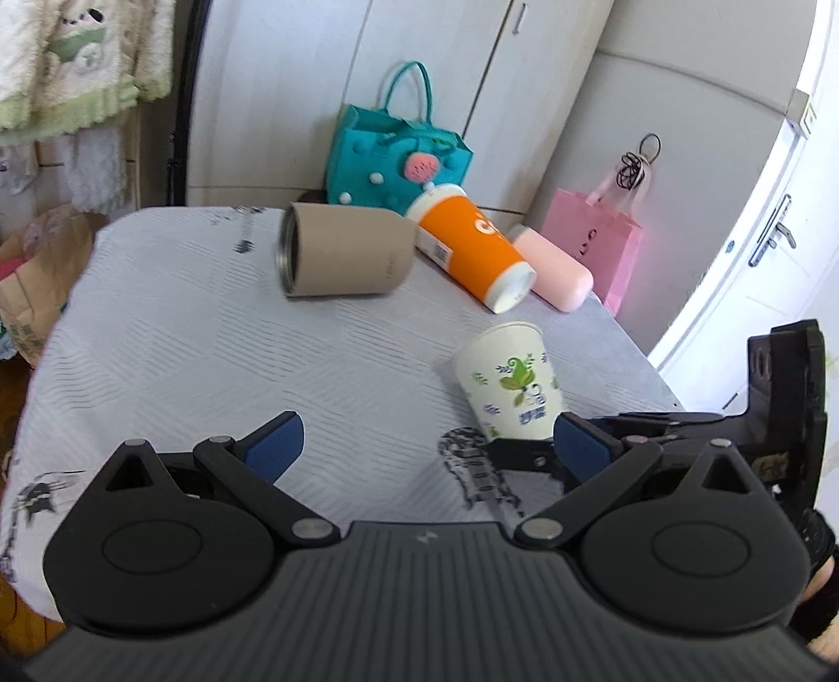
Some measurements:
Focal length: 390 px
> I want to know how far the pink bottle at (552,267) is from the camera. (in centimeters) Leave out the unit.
42.8
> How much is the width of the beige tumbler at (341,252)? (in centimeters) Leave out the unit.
7.3
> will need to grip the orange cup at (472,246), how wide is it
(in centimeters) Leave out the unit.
6.9
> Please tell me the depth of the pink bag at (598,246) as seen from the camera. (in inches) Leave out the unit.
36.8
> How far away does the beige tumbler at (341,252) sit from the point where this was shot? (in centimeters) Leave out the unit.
28.7
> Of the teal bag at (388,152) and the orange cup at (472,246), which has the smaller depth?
orange cup
